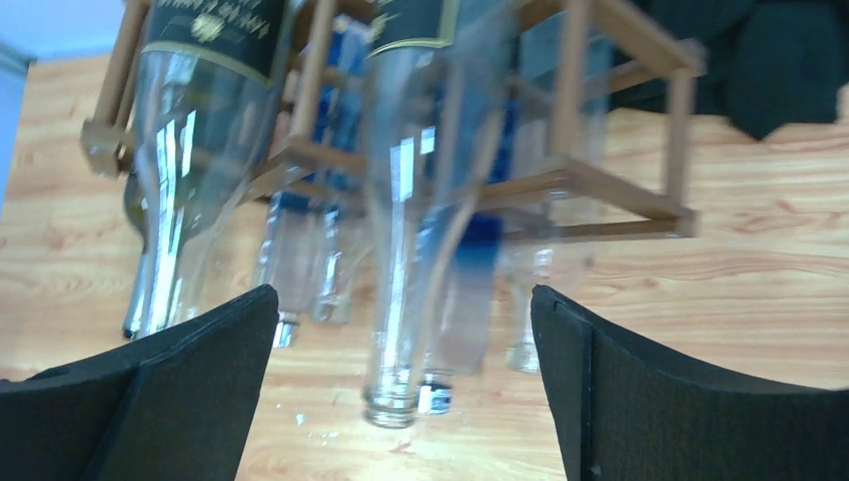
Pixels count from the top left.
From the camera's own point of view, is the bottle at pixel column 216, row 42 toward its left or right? left
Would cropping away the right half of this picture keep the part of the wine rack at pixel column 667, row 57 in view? no
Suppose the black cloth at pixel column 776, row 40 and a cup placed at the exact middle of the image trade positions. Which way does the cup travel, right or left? right
